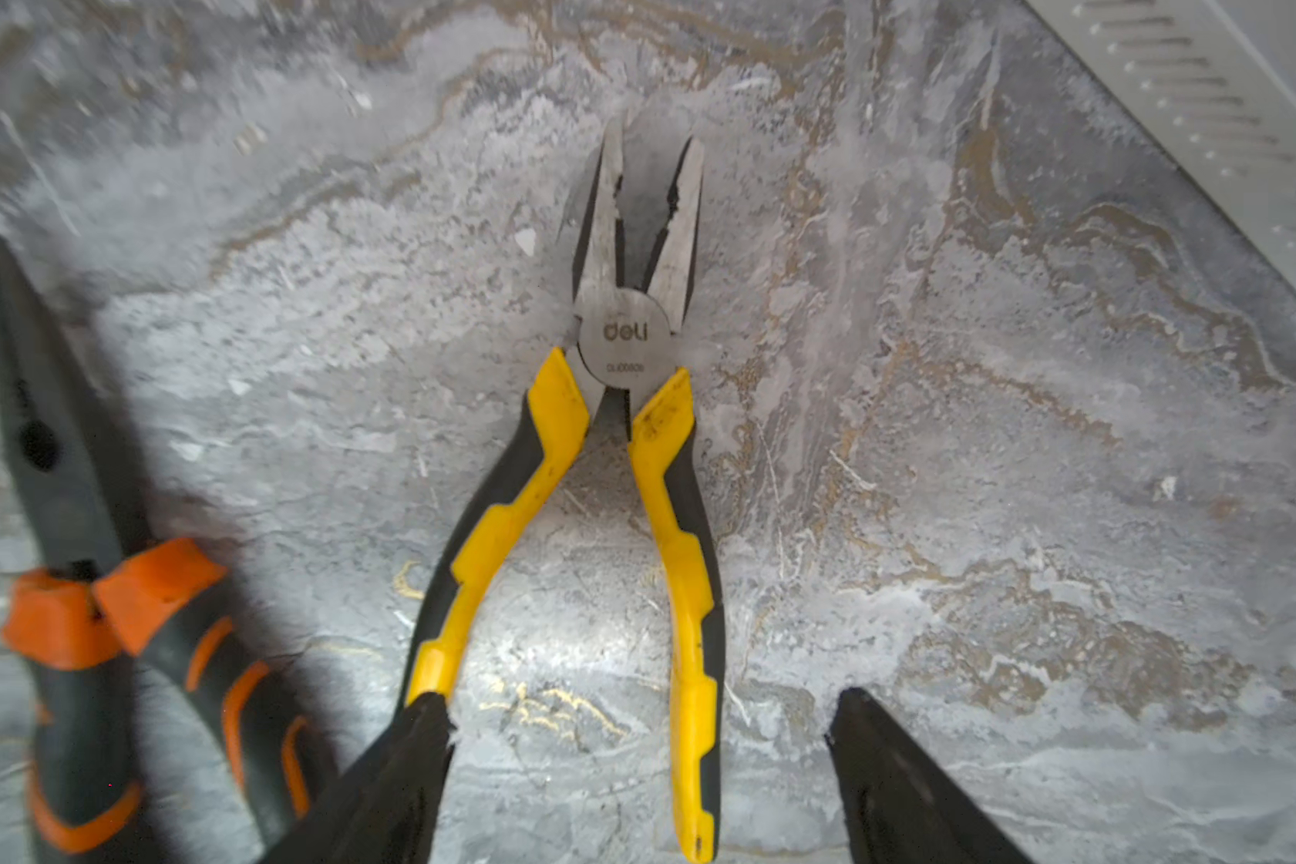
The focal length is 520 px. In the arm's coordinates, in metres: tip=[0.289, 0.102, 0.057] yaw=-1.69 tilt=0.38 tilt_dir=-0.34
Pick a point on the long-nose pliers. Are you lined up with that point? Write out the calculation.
Long-nose pliers: pixel (627, 309)
Where the gripper would land: (636, 602)
Gap right in the picture ≈ -0.004 m
Gap up in the picture ≈ 0.074 m
Picture right, in the arm's axes = (cos(yaw), sin(yaw)) = (cos(-1.69), sin(-1.69)) = (-0.119, -0.993)
Picture up, in the arm's axes = (-sin(yaw), cos(yaw)) = (0.993, -0.119)
Move = gap right × picture right + gap up × picture up = -0.004 × (-0.119, -0.993) + 0.074 × (0.993, -0.119) = (0.074, -0.005) m
Target = tip + move = (0.289, 0.102) + (0.074, -0.005) = (0.363, 0.097) m
Length of the move = √(0.074² + (-0.005)²) = 0.074 m
Lined up (within 0.02 m)? 0.074 ≥ 0.02, so no
